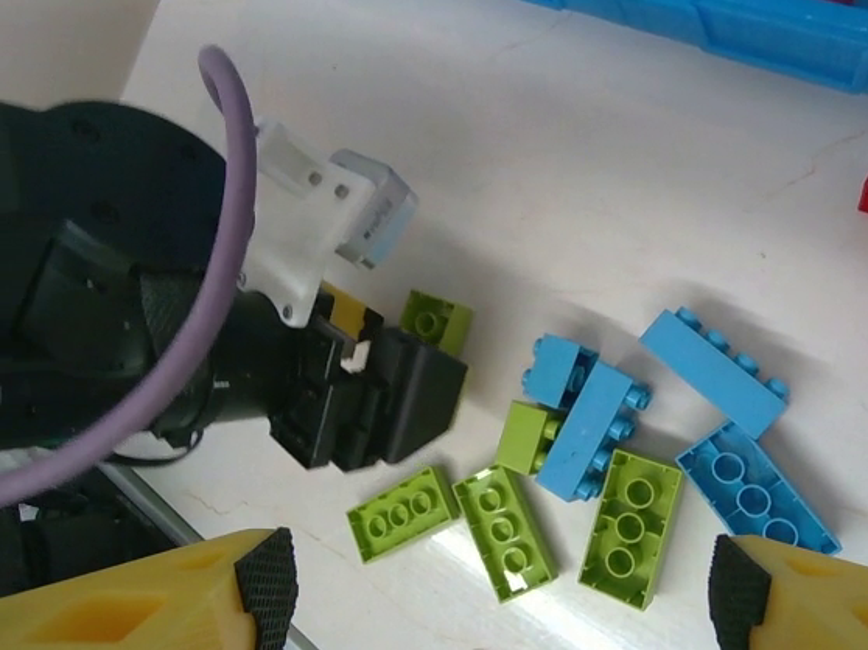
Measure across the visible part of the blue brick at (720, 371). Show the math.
Actual size ≈ 6.2 cm
Edges: (656, 320), (776, 416)
Size in pixels = √((776 − 656)² + (416 − 320)²) = 154 px
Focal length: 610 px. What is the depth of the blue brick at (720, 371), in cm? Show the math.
Distance from the camera = focal length × actual size ÷ size in pixels = 610 × 6.2 ÷ 154 = 24.6 cm
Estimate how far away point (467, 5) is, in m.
0.379
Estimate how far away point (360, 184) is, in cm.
24.5
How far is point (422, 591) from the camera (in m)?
0.337
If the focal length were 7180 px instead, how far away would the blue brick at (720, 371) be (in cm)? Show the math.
Distance from the camera = focal length × actual size ÷ size in pixels = 7180 × 6.2 ÷ 154 = 289.1 cm
